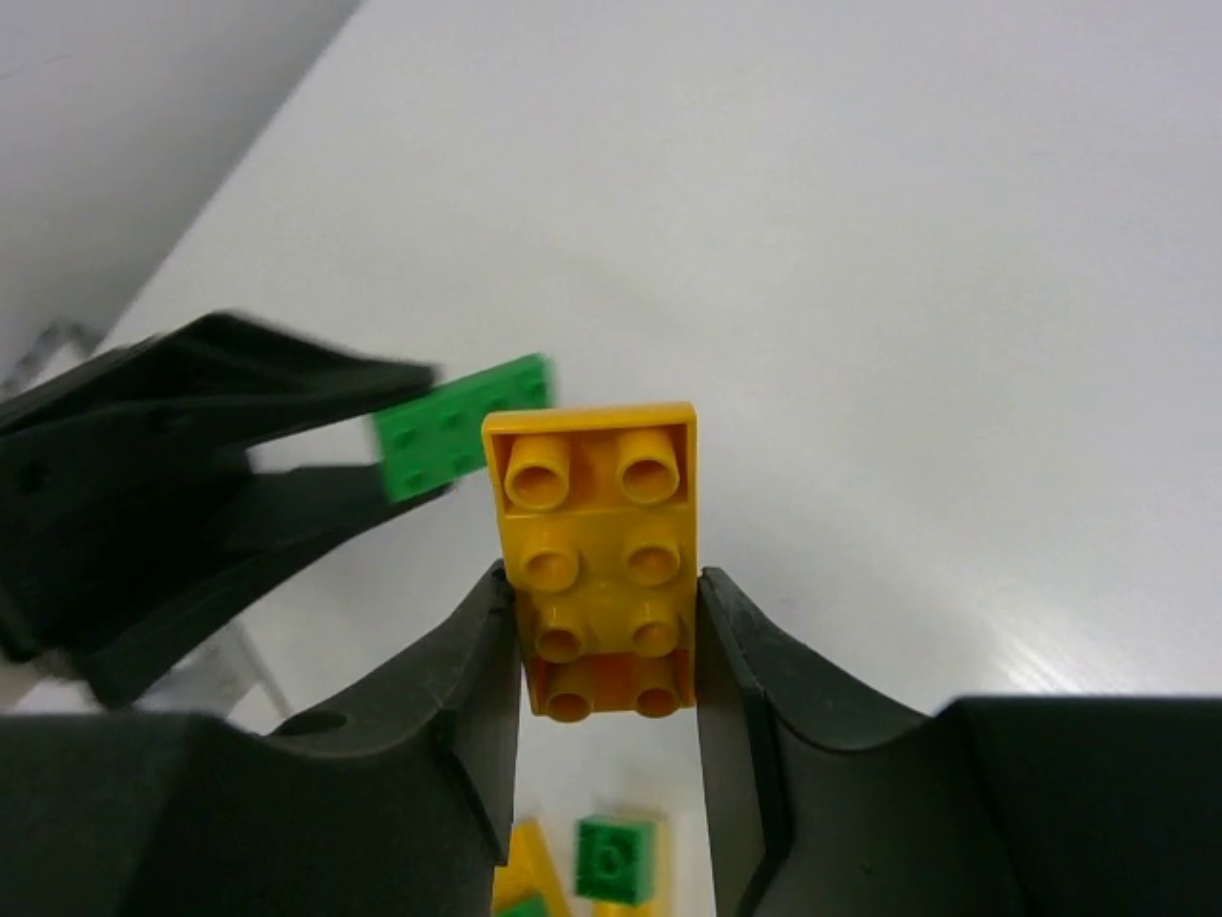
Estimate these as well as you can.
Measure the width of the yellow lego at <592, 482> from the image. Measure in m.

0.031

